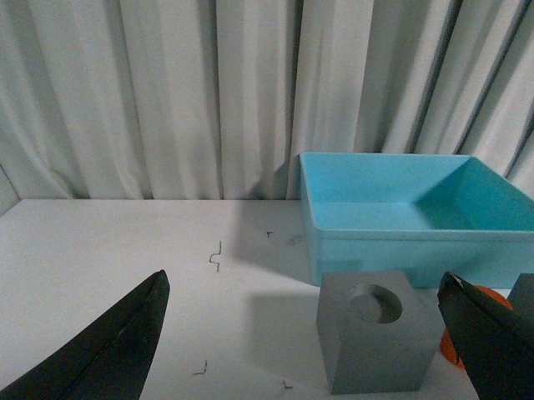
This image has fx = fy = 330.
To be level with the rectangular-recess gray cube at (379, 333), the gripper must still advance 4.6 in.
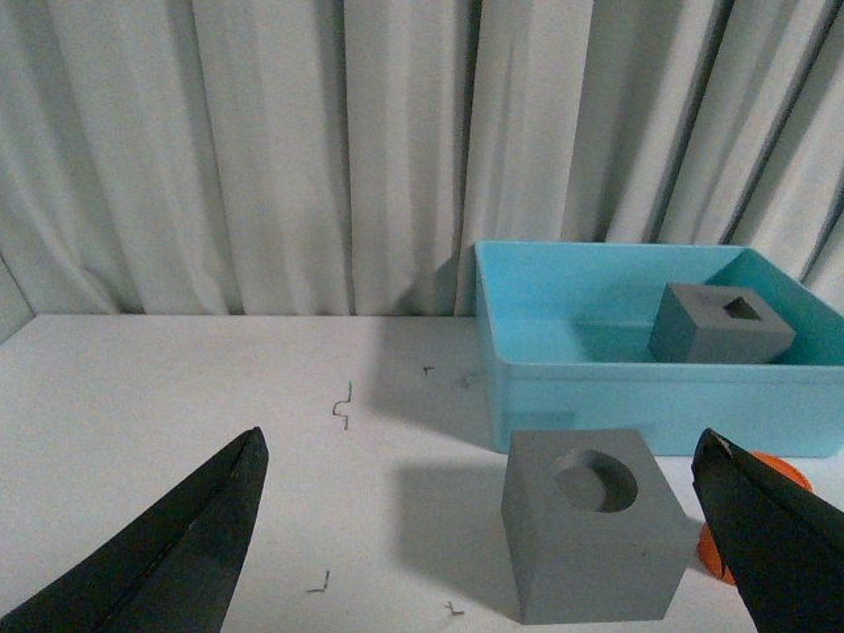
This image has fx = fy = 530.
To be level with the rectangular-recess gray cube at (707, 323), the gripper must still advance 12.9 in.
